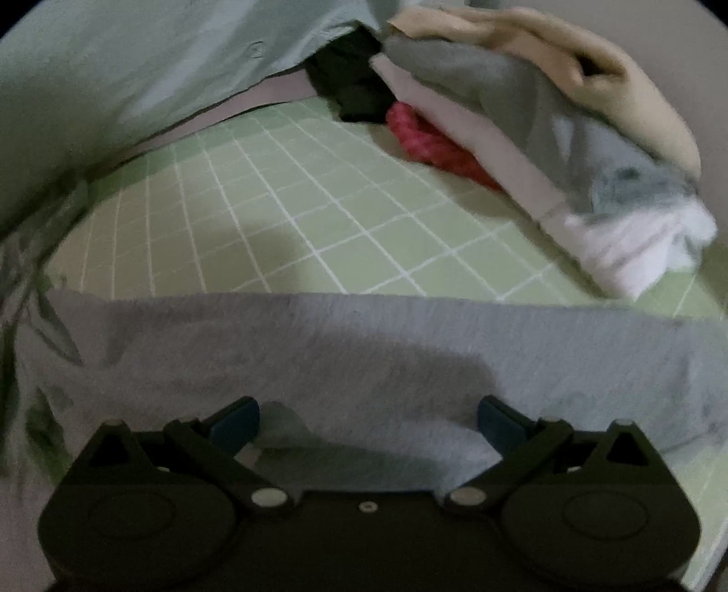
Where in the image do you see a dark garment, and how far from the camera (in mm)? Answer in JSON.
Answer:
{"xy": [355, 85], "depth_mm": 336}

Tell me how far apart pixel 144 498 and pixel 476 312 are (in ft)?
0.574

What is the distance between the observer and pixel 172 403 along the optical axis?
15.1 centimetres

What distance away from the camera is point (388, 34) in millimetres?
338

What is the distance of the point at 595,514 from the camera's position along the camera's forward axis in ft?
0.141

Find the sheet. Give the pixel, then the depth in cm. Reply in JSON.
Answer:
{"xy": [318, 218], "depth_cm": 24.0}

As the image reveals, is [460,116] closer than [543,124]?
No

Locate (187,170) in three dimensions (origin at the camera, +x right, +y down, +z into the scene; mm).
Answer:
(-200, -158, 307)

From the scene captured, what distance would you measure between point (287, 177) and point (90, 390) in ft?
0.759

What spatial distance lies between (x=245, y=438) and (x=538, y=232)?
0.759 ft

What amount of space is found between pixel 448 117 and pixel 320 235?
0.157m

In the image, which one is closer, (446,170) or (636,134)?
(636,134)

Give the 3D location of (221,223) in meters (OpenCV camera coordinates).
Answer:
(-0.119, -0.073, 0.243)

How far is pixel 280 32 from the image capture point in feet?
1.052

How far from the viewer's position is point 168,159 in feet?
1.093

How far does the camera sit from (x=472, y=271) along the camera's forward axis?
0.205 metres

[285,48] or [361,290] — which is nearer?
[361,290]

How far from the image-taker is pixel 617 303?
0.184 metres

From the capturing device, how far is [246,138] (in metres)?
0.344
